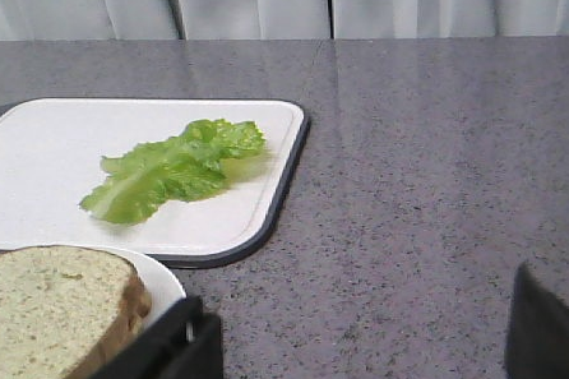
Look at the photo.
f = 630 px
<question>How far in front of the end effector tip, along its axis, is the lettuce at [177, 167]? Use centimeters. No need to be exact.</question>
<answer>~37 cm.</answer>
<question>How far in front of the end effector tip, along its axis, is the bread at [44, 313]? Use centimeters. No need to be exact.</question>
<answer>~19 cm.</answer>
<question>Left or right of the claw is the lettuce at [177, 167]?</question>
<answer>Left.</answer>
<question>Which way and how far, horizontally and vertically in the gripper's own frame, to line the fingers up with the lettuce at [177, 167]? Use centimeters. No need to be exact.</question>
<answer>Left 14 cm, down 11 cm.</answer>
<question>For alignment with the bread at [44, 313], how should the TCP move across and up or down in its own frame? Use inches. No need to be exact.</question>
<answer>Left 7 in, down 5 in.</answer>
